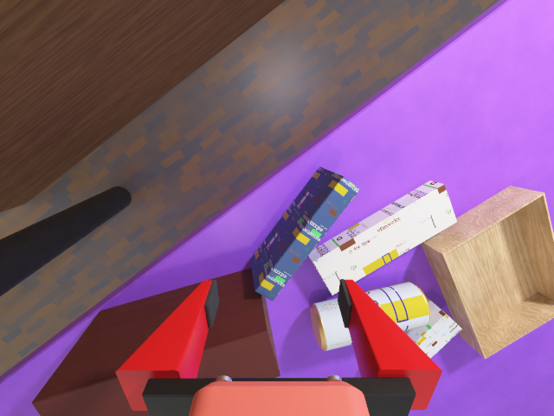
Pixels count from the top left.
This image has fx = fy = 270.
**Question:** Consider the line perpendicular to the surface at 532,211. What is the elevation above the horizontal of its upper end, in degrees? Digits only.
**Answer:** 0

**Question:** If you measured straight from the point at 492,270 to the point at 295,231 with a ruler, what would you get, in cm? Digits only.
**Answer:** 31.5

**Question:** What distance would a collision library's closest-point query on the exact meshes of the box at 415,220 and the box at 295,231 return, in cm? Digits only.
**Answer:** 3.2

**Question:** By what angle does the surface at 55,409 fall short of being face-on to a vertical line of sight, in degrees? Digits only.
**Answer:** 0

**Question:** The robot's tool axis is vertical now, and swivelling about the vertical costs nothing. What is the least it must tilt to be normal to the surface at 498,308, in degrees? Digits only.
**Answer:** 0

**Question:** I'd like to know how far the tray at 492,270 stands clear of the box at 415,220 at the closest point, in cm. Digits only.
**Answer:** 1.4

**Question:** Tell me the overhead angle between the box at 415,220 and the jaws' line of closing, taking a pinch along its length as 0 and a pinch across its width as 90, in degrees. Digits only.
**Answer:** 29

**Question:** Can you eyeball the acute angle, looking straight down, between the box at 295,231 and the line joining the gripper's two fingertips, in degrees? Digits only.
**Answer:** 53

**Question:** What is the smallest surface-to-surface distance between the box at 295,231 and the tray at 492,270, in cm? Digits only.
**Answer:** 14.8

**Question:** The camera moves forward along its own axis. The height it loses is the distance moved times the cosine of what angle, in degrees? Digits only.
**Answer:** 18

